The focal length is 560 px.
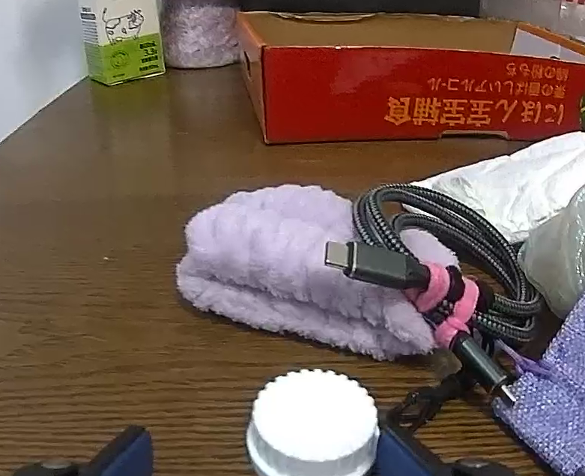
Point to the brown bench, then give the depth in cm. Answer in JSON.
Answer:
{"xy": [28, 279], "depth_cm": 25.0}

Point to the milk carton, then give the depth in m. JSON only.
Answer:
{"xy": [116, 2], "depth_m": 0.546}

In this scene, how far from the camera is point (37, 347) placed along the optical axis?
0.677 ft

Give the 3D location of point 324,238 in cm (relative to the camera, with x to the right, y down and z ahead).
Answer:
(1.1, 0.0, 20.0)

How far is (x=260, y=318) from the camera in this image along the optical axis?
0.206m

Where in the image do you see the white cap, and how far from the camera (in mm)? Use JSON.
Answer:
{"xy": [313, 444], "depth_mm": 147}

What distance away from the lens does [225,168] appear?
0.360 m

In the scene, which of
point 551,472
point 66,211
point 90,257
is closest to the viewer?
point 551,472

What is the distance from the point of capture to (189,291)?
213 millimetres

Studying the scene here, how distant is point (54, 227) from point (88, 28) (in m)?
0.373

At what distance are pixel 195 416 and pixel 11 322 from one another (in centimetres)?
10.3

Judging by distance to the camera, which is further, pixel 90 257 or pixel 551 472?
pixel 90 257

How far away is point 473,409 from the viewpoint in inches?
6.95

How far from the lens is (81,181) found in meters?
0.353

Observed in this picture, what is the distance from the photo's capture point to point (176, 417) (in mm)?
177

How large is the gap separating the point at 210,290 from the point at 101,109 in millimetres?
357

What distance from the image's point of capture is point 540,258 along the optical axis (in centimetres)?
21.4

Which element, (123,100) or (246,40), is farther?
(123,100)

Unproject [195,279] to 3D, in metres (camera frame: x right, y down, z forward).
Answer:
(-0.037, 0.016, 0.213)

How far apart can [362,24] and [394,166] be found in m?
0.280
